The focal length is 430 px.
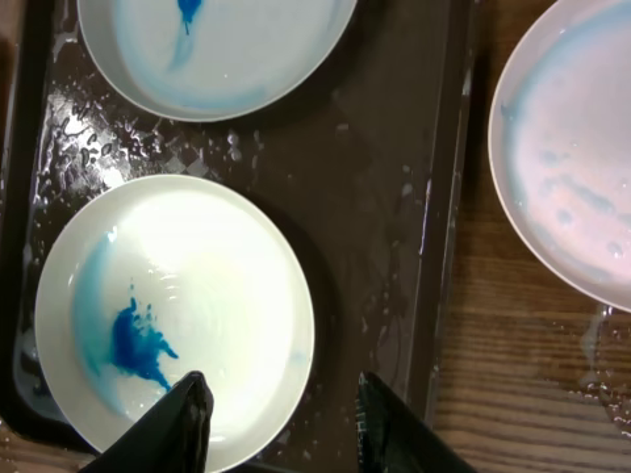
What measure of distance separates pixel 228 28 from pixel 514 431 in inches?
11.75

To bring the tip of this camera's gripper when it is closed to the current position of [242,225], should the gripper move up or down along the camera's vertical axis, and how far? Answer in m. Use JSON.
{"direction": "up", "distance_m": 0.041}

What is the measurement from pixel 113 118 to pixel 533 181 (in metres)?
0.268

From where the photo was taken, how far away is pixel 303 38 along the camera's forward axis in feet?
0.875

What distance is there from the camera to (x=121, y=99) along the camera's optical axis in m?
0.284

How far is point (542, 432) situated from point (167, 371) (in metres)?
0.224

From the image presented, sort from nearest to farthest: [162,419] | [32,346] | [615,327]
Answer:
1. [162,419]
2. [615,327]
3. [32,346]

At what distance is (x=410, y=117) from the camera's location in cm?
25.8

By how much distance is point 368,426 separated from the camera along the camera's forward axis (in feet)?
0.266

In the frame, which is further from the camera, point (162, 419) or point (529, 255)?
point (529, 255)

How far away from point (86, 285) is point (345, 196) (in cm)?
18.7

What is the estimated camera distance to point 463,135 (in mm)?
253

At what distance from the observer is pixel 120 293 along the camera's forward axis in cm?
27.9

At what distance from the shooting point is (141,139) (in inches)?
11.07

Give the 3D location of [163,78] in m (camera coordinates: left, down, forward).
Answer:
(0.102, -0.106, 0.278)

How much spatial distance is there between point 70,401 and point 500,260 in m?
0.290

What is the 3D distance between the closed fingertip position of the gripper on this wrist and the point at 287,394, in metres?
0.168

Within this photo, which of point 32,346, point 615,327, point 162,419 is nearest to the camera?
point 162,419

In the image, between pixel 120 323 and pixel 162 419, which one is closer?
pixel 162 419

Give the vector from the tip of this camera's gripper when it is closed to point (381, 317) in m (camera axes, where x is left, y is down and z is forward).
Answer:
(-0.047, 0.013, 0.162)

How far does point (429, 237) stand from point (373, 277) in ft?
0.131

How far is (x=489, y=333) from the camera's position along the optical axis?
0.819ft

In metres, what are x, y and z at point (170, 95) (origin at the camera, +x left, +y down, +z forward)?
(0.097, -0.094, 0.275)

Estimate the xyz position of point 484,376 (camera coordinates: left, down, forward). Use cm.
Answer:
(-9.5, 7.9, 24.9)

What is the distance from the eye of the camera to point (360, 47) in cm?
26.3

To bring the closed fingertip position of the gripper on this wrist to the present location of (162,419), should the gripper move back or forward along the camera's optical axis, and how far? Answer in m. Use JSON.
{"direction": "back", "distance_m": 0.027}
